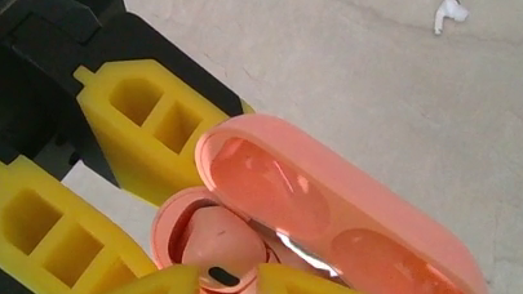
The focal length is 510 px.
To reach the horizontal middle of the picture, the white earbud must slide left.
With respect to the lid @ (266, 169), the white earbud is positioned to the right in the frame.
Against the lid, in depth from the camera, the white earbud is farther.
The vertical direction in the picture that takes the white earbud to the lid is down.
